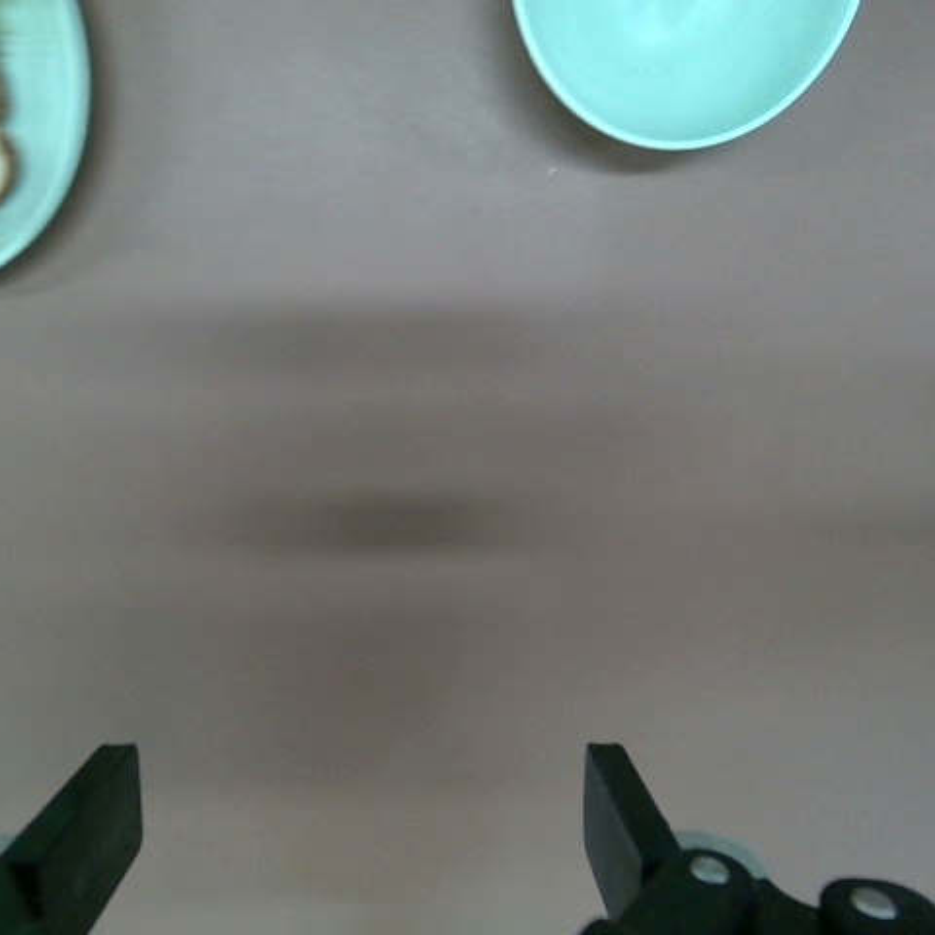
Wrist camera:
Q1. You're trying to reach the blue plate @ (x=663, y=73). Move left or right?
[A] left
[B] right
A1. B

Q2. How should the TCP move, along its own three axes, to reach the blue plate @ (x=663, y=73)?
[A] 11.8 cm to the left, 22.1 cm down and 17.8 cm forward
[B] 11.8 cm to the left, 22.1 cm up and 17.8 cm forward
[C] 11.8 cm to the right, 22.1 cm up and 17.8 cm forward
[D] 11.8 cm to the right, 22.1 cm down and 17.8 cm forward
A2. C

